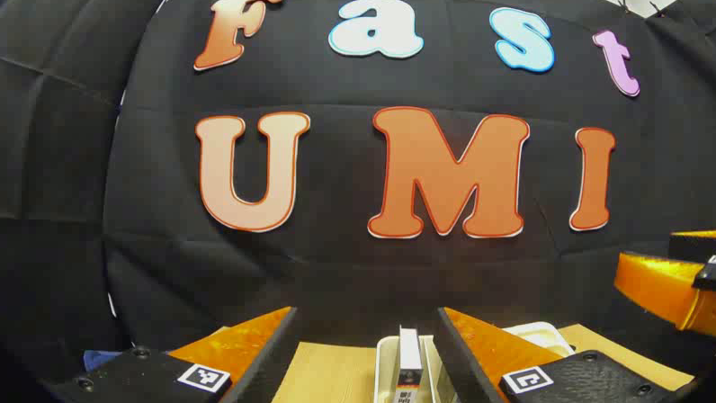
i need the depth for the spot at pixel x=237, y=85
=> 63.5 centimeters
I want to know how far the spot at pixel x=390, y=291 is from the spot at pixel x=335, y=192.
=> 31.4 centimeters
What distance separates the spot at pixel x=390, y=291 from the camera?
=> 69.7 centimeters
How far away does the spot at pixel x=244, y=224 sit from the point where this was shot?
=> 67.9 centimeters
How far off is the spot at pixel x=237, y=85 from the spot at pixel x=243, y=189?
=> 30.3 centimeters
